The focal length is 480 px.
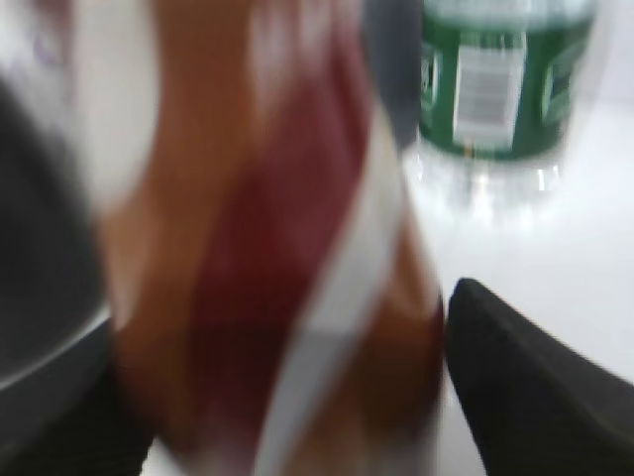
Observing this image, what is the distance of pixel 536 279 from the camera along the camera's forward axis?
15.9cm

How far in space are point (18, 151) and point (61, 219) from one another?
0.99 inches

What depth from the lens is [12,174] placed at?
14.1 cm

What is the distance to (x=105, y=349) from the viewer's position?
0.290 feet

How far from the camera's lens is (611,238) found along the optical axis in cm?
16.9

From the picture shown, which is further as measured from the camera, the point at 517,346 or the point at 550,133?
the point at 550,133

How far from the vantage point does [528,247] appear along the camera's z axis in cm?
17.0

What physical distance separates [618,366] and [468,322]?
5.9 cm

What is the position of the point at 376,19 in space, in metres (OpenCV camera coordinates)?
(0.022, -0.075, 0.184)

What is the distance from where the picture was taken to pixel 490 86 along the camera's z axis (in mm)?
163

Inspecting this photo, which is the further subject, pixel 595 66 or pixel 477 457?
pixel 595 66

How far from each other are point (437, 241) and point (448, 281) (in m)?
0.019

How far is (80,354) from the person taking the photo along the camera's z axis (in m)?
0.086

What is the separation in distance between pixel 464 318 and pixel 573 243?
8.2 centimetres

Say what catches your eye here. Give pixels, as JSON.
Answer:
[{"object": "bottle", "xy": [277, 249]}]

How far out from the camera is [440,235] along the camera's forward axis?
0.181 meters

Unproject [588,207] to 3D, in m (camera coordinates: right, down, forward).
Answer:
(0.100, -0.004, 0.182)

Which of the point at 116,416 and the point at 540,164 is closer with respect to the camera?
the point at 116,416
